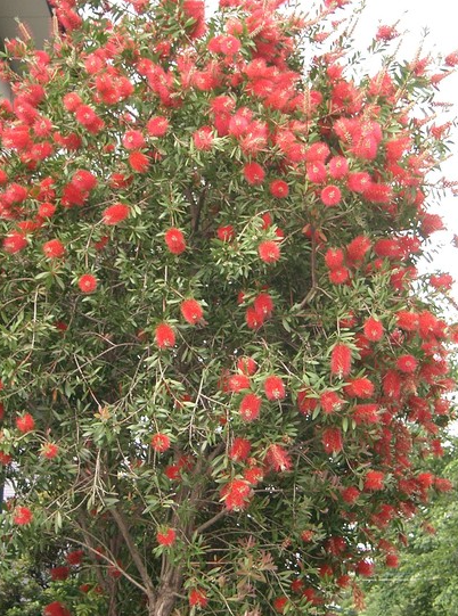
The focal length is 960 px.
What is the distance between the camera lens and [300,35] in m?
6.61

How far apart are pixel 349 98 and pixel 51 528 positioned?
10.8 feet

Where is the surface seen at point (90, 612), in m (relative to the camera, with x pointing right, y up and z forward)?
(-1.05, -2.31, 7.25)

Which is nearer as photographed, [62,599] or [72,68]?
[72,68]

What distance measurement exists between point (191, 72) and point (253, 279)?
50.4 inches

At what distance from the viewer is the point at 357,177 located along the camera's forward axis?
5377mm

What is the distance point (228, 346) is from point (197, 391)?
425 mm

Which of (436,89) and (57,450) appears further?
(436,89)

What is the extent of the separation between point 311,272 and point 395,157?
2.76 feet

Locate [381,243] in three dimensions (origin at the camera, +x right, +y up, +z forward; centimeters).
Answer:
(91, 39, 578)

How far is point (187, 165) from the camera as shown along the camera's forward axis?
5704mm

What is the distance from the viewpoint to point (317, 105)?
19.9 feet

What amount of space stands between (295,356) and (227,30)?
2.11 m

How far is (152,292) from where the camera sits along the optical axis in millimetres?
5556

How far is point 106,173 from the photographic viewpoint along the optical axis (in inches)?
234

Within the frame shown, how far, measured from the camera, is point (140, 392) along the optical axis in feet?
18.7

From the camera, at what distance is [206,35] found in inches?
249

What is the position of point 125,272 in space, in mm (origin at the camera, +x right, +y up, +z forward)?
(-601, 206, 5619)

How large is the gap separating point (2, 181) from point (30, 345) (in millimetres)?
1148

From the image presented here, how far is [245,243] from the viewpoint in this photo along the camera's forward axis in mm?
5380
